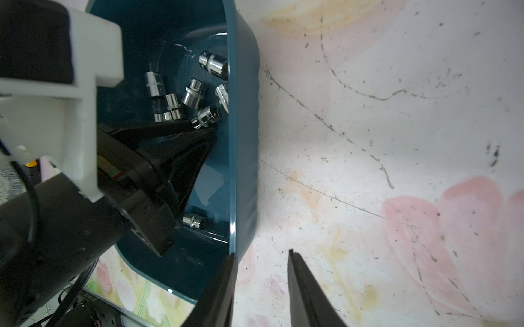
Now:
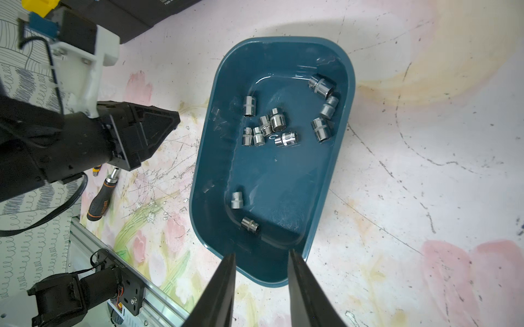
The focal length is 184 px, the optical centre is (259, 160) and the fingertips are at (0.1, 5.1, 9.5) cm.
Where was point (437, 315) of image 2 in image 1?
[410, 283]
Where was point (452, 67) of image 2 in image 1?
out of view
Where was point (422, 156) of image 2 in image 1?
[363, 93]
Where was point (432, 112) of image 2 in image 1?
[365, 30]
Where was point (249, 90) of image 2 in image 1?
[150, 65]
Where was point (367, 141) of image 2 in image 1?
[296, 92]
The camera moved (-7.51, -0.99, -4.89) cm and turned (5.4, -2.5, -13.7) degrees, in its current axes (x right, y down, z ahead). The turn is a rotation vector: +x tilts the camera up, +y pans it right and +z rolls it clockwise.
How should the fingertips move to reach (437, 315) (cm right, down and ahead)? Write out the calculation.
Match in image 1: (410, 283)
Lens distortion: small
With the camera's turn undone = (410, 283) rotated by (-5.4, 2.5, 13.7) degrees = (397, 353)
Disparity in x = 397 - 437 = -40 px
Pixels from centre = 397 - 259 = 138 px
Depth = (focal length * move right - pixels from centre * move ahead) / disparity = (184 * (-7.51) - 138 * (-4.89)) / (-40) = (-1381.84 - (-674.82)) / (-40) = -707.02 / (-40) = 17.7 cm
Right of the camera ≈ 17.2 cm
Down from the camera ≈ 14.0 cm
Offset = (right, down, depth) - fingertips = (17.2, 14.0, 17.7) - (0.1, 5.1, 9.5) = (17.1, 8.9, 8.2) cm
Would closing now pinch that exact spot? no
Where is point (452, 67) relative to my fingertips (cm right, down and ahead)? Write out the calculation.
Match in image 1: out of view, so can't triangulate
Depth ≈ 17.9 cm
Right of the camera ≈ 18.9 cm
Down from the camera ≈ -8.5 cm
Offset = (right, down, depth) - fingertips = (18.9, -8.5, 17.9) - (0.1, 5.1, 9.5) = (18.8, -13.6, 8.4) cm
Would closing now pinch that exact spot? no
